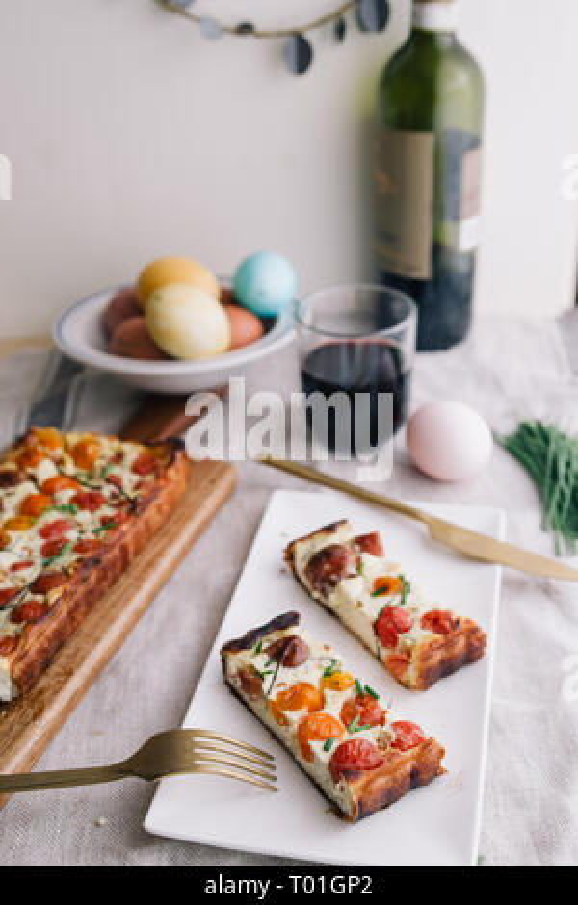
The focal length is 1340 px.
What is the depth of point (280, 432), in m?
0.922
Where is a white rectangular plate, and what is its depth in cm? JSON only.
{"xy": [434, 711], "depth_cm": 68.1}
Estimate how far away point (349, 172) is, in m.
1.009
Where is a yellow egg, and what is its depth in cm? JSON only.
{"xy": [176, 276], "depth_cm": 92.3}
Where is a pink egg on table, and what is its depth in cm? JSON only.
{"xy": [449, 441], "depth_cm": 83.9}
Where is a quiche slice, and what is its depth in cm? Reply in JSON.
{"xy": [328, 719], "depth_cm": 66.1}
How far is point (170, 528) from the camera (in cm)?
81.3
